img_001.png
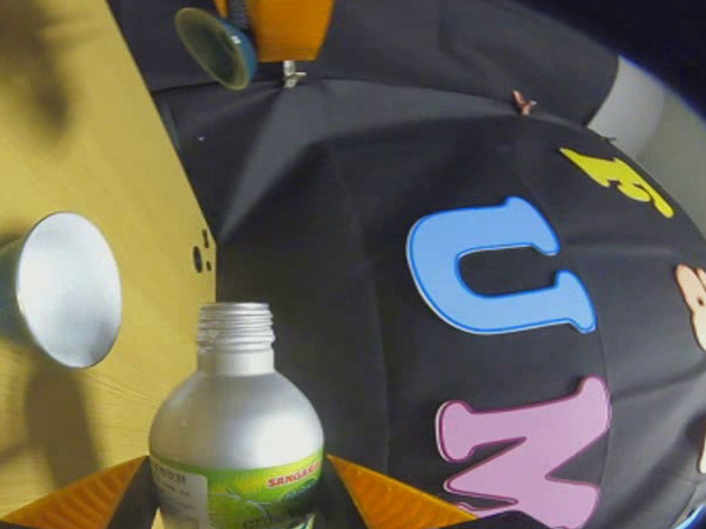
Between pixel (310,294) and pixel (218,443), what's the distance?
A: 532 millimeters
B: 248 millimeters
A

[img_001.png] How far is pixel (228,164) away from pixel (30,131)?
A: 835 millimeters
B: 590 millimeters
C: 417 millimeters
B

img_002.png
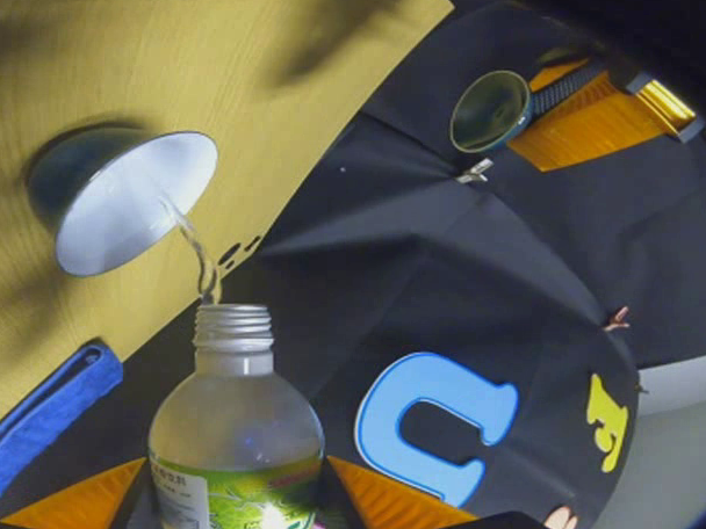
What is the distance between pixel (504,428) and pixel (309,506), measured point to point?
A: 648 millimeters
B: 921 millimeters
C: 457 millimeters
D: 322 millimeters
A

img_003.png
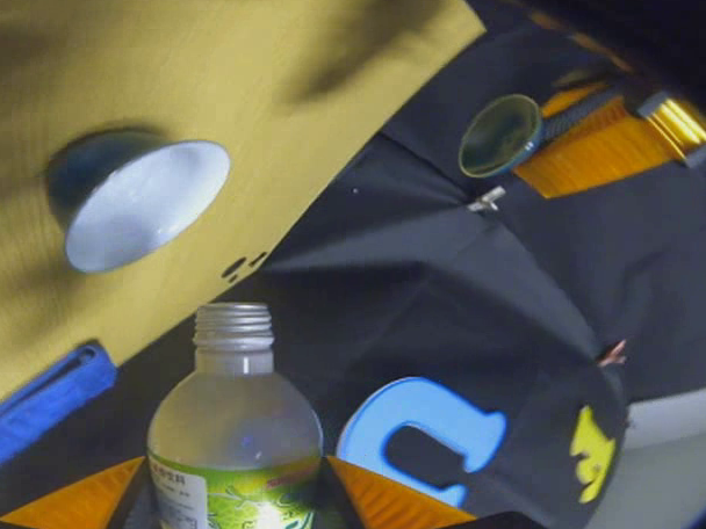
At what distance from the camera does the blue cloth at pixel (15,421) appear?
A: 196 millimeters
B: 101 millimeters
A

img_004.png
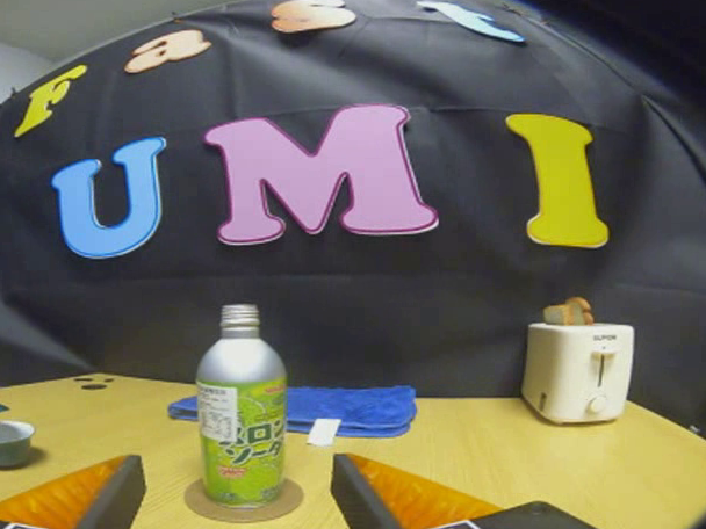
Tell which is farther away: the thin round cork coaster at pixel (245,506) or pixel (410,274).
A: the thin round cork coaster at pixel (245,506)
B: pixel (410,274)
B

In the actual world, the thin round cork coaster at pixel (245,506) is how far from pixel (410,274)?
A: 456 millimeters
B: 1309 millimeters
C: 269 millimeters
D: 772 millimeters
A

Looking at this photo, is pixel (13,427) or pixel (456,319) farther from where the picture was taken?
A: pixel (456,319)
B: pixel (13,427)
A

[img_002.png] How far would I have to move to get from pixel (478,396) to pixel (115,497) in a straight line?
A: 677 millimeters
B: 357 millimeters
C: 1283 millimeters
A

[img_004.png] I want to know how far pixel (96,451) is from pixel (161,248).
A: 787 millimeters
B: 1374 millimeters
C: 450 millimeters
C

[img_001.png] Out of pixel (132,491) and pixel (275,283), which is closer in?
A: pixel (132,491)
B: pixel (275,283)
A

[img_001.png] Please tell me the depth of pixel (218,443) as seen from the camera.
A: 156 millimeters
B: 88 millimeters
B

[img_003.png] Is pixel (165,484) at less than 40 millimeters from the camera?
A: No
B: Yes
A

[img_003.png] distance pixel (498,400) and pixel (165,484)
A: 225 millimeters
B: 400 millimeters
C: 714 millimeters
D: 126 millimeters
C

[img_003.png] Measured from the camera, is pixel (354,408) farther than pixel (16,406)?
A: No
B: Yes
B

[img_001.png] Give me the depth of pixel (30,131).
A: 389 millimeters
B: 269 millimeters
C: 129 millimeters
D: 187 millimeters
C

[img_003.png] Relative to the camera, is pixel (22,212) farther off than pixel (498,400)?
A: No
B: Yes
A

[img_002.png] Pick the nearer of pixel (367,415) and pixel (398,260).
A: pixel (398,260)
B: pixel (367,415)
B

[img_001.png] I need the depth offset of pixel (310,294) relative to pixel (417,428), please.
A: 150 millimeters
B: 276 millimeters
A

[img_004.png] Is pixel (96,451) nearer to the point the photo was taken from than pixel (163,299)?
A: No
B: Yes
B

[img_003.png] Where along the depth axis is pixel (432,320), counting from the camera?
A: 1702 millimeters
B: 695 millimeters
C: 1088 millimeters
B

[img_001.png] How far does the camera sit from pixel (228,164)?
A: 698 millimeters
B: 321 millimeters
A

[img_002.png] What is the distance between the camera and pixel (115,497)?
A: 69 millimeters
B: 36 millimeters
A

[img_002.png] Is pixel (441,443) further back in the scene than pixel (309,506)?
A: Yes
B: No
A

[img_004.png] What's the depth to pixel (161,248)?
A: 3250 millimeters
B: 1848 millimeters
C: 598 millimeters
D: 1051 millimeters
C

